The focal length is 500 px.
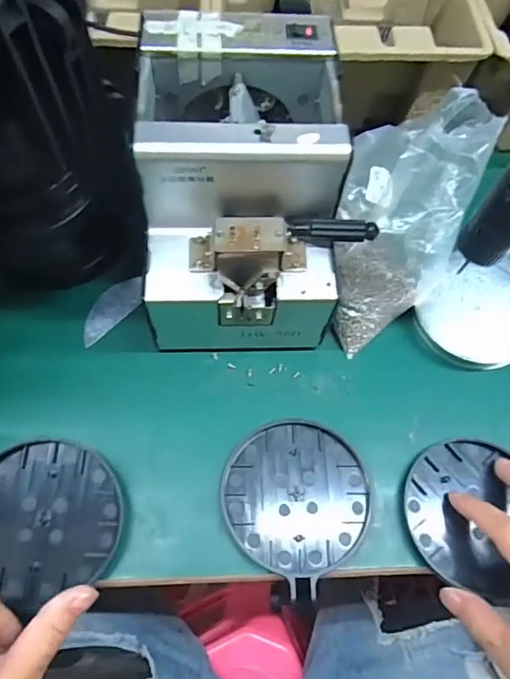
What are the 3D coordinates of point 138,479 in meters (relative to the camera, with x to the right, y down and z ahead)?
(-0.081, 0.098, 0.345)

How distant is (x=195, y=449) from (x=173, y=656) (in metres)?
0.238

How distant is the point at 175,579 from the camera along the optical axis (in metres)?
0.317

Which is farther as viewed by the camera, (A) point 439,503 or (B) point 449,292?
(B) point 449,292

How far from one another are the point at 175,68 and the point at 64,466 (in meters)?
0.269

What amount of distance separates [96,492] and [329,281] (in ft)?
0.668

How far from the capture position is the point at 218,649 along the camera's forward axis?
520 millimetres

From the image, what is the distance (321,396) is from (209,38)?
0.251 meters

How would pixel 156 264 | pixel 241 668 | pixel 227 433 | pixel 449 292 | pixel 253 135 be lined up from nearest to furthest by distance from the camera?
pixel 253 135
pixel 156 264
pixel 227 433
pixel 449 292
pixel 241 668

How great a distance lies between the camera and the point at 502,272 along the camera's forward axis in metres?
0.406

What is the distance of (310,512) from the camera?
333 mm

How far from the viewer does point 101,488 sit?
32.2 centimetres

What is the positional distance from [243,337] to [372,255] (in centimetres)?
12.6

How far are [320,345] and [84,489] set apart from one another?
0.198 meters

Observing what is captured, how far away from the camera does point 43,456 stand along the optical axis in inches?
12.77

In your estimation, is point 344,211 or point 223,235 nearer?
point 223,235

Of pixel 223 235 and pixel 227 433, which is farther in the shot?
pixel 227 433

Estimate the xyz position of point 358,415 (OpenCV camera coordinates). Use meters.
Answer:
(0.077, 0.056, 0.369)

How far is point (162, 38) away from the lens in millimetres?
313

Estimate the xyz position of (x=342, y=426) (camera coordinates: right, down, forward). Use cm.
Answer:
(6.3, 6.3, 36.3)

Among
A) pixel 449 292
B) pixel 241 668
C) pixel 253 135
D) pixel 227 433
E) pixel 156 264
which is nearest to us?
pixel 253 135

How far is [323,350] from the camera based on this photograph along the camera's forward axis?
0.387m

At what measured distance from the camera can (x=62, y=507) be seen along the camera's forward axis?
1.040ft
